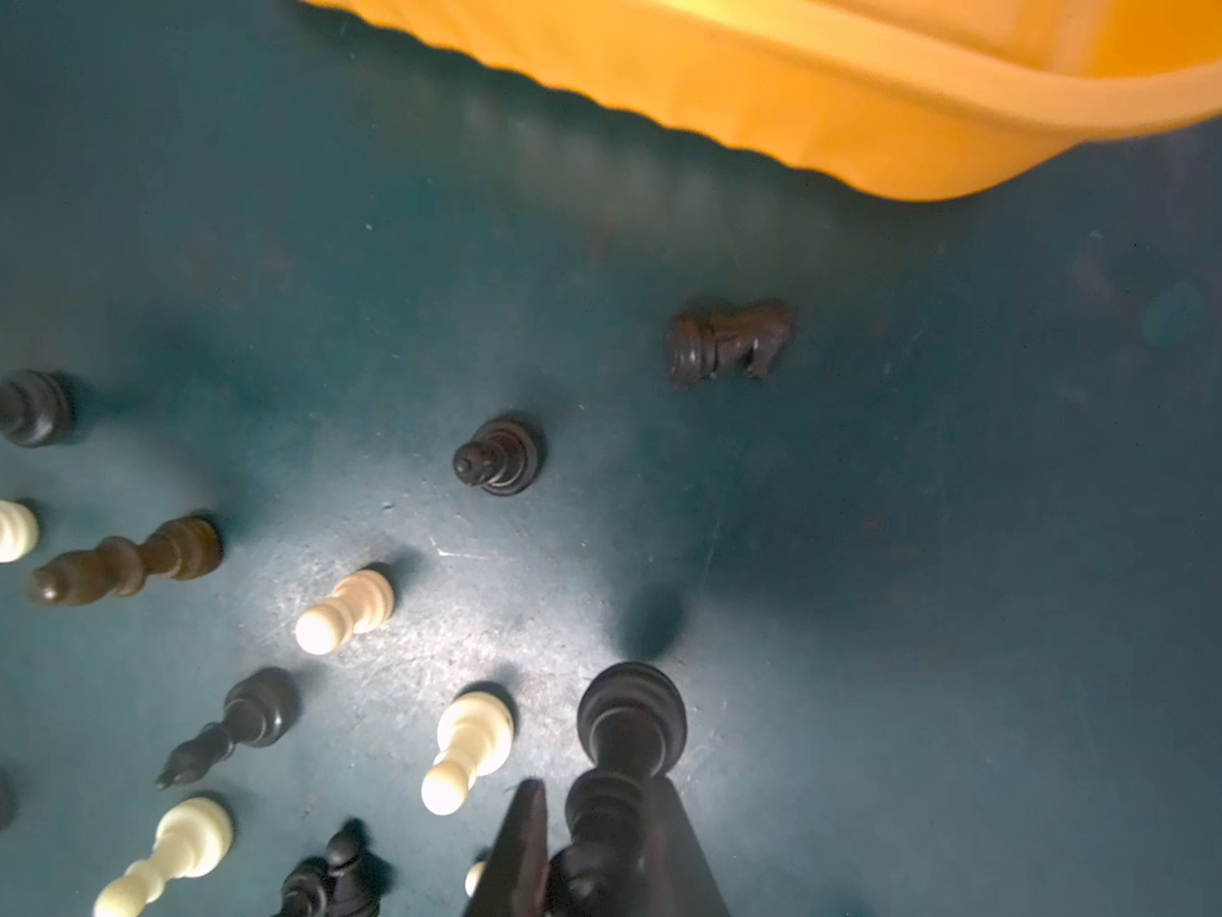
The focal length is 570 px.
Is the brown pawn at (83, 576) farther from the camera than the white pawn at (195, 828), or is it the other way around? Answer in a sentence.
Of the brown pawn at (83, 576) and the white pawn at (195, 828), the one sitting further away is the white pawn.
